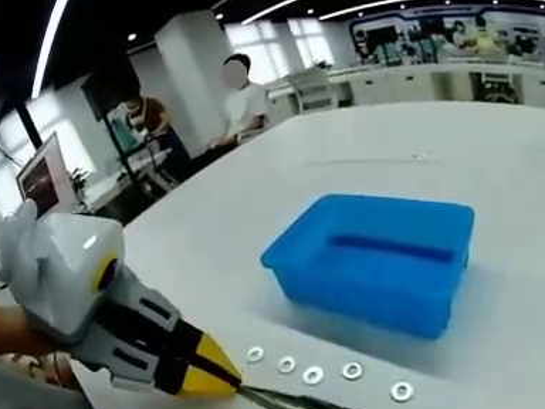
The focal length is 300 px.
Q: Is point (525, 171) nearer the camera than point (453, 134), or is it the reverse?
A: Point (525, 171)
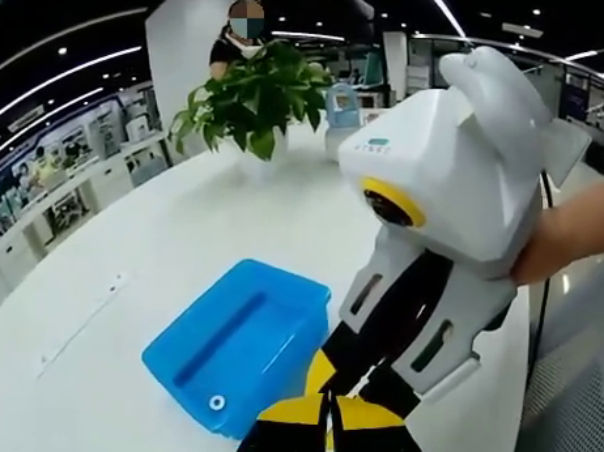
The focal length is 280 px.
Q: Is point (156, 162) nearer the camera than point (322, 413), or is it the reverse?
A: Point (322, 413)
